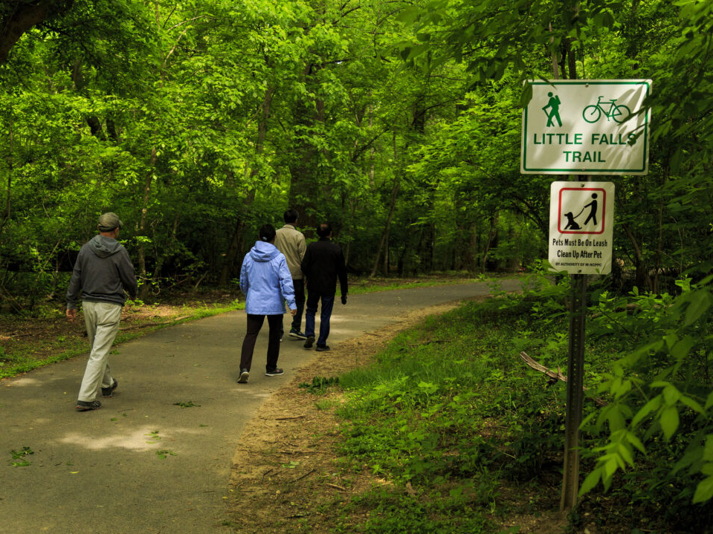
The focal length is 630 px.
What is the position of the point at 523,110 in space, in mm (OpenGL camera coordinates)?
(1017, 954, -3858)

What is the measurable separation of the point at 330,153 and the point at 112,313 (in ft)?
43.4

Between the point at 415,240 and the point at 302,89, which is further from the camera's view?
the point at 415,240

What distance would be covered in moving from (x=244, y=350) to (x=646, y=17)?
764cm

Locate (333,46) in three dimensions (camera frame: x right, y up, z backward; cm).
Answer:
(-63, 606, -1734)

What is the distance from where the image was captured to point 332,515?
4443 mm

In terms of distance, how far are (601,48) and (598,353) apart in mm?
5463

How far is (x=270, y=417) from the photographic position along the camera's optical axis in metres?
6.82

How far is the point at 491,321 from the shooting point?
1283 cm

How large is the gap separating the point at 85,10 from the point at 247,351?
272 inches

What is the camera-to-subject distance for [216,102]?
1487 cm

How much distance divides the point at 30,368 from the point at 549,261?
7.63 metres

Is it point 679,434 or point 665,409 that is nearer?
point 665,409

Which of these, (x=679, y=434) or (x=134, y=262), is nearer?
(x=679, y=434)

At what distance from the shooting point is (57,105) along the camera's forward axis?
40.8 ft

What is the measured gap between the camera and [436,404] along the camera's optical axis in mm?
6659

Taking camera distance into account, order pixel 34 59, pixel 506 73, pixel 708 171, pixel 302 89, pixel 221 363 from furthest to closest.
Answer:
pixel 302 89, pixel 34 59, pixel 506 73, pixel 221 363, pixel 708 171

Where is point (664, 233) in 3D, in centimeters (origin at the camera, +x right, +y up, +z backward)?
(423, 46, -874)

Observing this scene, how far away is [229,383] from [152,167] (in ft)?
24.9

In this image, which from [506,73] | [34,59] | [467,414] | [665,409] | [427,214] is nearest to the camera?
[665,409]

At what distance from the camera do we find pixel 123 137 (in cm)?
1414

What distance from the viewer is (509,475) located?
4756mm

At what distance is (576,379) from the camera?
13.0 ft
